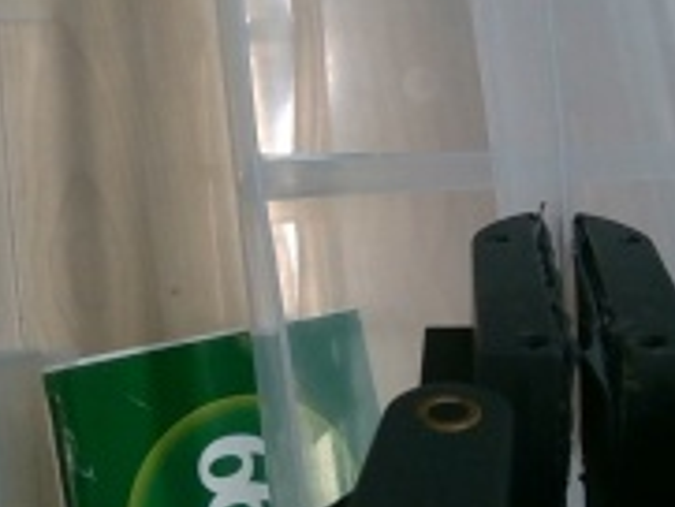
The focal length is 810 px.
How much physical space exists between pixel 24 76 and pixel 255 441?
0.514ft

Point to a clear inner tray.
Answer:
(553, 184)

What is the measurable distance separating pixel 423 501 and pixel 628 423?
2.6cm

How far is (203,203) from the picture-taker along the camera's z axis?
28.9 centimetres

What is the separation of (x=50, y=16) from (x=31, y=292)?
93mm

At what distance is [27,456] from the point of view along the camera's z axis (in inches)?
7.42

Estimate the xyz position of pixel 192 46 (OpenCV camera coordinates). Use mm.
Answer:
(-50, -74, 300)

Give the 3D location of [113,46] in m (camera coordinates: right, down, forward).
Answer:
(-0.075, -0.071, 0.293)

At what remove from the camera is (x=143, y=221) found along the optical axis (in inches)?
11.12

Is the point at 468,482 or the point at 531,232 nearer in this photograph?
the point at 468,482

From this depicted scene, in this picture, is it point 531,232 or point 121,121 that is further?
point 121,121

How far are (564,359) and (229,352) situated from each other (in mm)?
129

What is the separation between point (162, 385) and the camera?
0.195m

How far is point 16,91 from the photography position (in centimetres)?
28.1

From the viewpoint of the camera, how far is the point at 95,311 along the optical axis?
0.895ft

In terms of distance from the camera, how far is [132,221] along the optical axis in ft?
0.925

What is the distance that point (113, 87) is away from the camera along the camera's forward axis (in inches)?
11.40

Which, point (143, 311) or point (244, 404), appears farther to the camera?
point (143, 311)
